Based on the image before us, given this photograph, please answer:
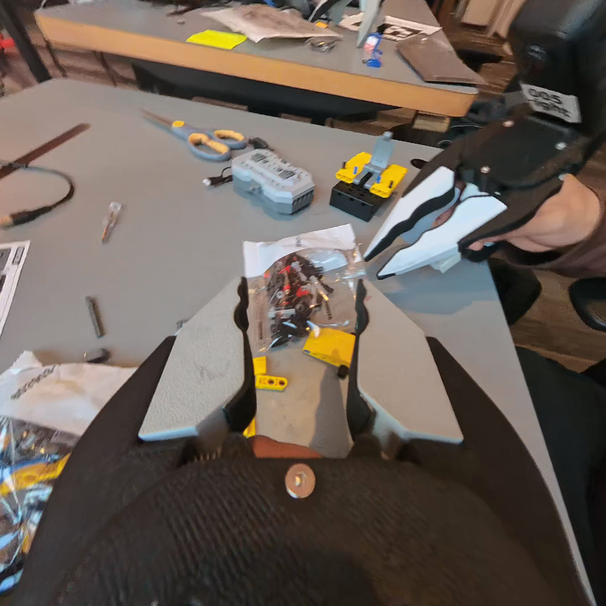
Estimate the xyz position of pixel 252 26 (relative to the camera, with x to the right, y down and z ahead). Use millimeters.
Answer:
(-84, -463, 425)

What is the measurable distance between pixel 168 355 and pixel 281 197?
247mm

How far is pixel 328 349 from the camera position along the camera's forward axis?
20.1cm

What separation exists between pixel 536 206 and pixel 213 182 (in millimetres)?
325

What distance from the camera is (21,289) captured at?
22.0cm

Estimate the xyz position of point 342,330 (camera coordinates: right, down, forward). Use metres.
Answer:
(0.034, 0.023, 0.218)

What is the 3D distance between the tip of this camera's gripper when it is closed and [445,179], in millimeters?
164

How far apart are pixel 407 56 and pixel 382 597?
67.3 centimetres

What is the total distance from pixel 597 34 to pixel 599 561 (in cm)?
38.5

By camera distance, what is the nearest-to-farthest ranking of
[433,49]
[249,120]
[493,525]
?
[493,525]
[249,120]
[433,49]

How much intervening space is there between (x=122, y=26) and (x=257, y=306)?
22.73 inches

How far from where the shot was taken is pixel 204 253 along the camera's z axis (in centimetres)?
26.4

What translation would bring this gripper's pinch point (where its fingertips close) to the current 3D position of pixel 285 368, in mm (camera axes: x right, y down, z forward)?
(-14, 67, 50)

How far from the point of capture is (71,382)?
6.16 inches

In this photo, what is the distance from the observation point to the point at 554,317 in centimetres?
115.8

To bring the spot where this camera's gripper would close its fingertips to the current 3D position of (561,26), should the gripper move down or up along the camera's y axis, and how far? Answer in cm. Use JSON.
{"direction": "up", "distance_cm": 12.0}

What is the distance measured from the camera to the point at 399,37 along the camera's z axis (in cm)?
59.1

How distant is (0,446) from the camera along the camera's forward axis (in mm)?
137

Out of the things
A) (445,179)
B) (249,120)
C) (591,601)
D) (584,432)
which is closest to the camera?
(591,601)

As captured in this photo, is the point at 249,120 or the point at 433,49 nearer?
the point at 249,120

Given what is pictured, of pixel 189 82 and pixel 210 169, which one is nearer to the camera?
pixel 210 169

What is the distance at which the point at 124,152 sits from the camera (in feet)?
1.17

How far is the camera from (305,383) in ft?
0.65

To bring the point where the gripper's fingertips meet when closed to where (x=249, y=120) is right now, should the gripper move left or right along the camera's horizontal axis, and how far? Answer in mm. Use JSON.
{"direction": "left", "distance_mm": 96}

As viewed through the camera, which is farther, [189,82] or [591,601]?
[189,82]

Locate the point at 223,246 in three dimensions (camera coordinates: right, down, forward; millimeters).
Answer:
(-85, -60, 272)

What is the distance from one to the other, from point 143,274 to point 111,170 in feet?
0.65
